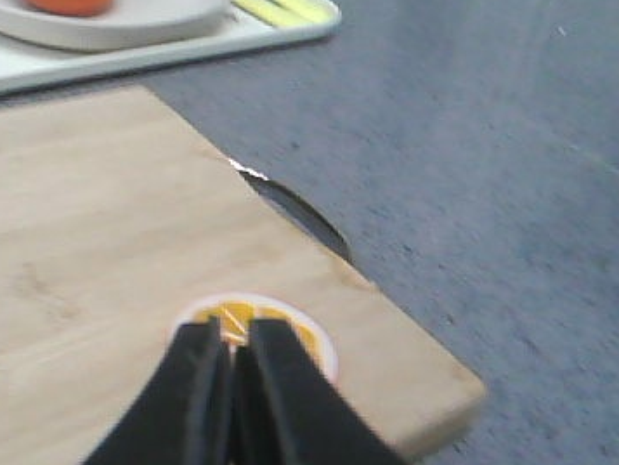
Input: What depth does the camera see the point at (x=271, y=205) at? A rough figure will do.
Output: 40 cm
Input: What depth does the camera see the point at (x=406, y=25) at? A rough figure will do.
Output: 63 cm
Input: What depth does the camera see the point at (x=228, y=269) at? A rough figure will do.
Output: 33 cm
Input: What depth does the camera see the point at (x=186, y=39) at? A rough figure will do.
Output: 52 cm
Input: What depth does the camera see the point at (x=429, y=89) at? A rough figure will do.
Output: 55 cm
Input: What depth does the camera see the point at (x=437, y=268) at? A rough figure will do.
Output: 39 cm
